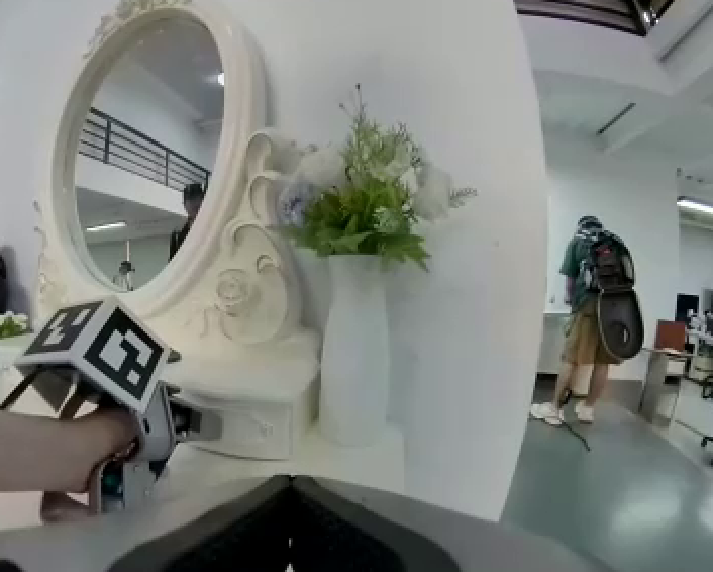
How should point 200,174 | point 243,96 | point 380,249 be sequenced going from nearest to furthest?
point 380,249, point 243,96, point 200,174

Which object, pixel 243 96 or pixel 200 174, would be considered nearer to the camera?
pixel 243 96

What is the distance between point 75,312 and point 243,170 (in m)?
0.313

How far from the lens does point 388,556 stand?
5.5cm

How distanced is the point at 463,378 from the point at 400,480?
0.174 meters

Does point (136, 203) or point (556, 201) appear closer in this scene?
point (136, 203)

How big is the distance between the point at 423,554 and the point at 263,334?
39.2cm

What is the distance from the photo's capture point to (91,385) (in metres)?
0.140

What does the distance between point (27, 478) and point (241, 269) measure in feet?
1.164

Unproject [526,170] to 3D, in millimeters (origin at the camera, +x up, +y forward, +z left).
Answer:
(163, 408, -238)

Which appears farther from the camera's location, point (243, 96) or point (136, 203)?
point (136, 203)

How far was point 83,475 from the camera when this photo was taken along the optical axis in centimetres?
12.5

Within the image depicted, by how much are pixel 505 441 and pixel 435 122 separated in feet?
1.537

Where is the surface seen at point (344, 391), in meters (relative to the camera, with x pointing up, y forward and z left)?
(-0.127, 0.354, 0.012)

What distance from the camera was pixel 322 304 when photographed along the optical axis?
0.441m

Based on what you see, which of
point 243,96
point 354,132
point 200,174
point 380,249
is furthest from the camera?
point 200,174

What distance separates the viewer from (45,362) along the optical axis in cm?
12.8

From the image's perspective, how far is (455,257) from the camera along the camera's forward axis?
421 millimetres

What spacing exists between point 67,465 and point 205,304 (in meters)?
0.330

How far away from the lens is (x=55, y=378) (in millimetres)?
151

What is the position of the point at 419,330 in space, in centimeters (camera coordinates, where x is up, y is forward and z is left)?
(-6.1, 42.6, -8.8)

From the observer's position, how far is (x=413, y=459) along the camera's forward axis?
42.0cm

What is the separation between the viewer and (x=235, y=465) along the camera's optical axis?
0.937ft
